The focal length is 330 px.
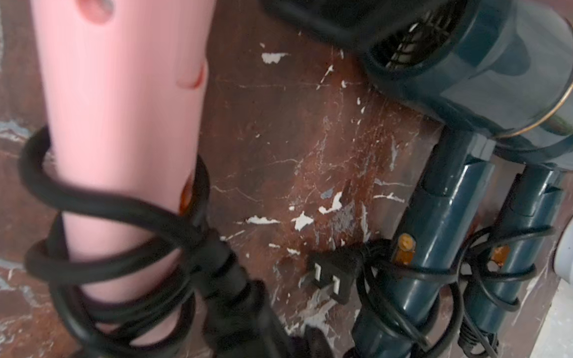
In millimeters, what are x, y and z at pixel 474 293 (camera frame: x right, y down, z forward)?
(153, 86, 291)

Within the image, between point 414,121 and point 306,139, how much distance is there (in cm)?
8.2

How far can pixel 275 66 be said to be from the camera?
5.69 inches

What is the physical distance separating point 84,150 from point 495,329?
0.331 metres

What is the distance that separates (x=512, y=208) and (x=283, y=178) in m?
0.206

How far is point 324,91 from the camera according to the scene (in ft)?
0.539

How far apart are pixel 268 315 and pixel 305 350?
0.059ft

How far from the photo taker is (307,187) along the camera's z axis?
178mm

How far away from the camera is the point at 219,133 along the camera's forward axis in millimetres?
140

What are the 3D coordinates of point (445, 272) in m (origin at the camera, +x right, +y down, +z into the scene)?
(0.086, 0.047, 0.193)

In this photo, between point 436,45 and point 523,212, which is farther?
point 523,212

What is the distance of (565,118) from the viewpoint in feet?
0.562

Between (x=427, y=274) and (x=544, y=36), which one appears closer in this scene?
(x=544, y=36)

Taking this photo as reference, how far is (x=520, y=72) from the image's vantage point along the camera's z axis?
0.137 m

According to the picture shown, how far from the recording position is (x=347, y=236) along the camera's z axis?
0.683 feet

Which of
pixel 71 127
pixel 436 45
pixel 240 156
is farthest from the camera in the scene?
pixel 240 156

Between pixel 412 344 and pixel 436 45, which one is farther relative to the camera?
pixel 412 344

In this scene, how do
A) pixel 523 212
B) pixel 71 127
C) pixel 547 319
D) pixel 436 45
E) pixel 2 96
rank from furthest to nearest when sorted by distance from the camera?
1. pixel 547 319
2. pixel 523 212
3. pixel 436 45
4. pixel 2 96
5. pixel 71 127

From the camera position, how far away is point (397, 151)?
210mm

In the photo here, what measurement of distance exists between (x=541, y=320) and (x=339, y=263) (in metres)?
0.476

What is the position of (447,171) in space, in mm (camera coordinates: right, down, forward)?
(84, -4, 182)

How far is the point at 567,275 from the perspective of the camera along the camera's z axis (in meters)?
0.437

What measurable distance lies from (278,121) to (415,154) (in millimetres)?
109
